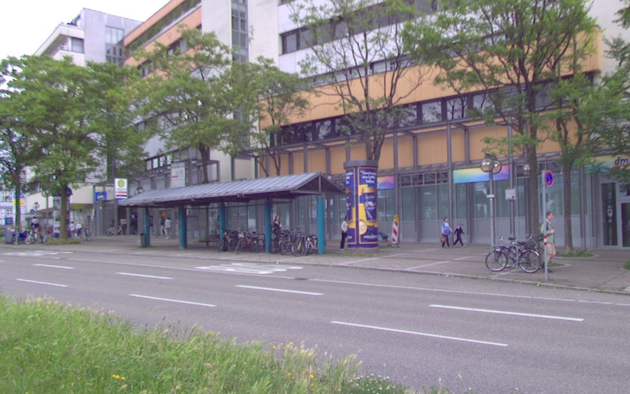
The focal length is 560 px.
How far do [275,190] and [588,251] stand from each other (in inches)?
537

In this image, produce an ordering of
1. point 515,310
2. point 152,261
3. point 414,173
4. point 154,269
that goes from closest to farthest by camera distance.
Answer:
1. point 515,310
2. point 154,269
3. point 152,261
4. point 414,173

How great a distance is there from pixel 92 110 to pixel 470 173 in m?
25.2

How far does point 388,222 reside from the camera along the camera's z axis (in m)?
34.8

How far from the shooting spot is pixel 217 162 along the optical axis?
152 ft

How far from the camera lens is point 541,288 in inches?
556

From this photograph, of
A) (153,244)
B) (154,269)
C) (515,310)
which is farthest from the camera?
(153,244)

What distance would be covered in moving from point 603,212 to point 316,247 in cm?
1526

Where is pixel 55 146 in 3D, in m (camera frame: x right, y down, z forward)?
(-17.68, -3.37, 40.28)

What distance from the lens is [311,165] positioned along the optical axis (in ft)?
127

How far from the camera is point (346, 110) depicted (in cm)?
3228

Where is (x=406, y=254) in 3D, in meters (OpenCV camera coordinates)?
(4.24, 2.57, 25.59)

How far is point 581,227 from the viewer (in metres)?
24.7

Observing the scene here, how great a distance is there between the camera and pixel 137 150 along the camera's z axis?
41.6 meters

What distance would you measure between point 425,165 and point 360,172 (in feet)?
29.8

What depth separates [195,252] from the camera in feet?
102

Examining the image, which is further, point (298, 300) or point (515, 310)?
point (298, 300)

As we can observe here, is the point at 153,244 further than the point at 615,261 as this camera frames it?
Yes

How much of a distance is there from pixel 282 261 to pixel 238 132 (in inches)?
324

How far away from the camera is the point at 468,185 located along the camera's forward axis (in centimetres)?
3084

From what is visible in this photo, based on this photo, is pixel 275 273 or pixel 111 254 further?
pixel 111 254

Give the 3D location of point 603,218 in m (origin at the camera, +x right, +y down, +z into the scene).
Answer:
(14.17, 1.03, 26.52)

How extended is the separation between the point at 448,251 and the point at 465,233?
4.96 metres
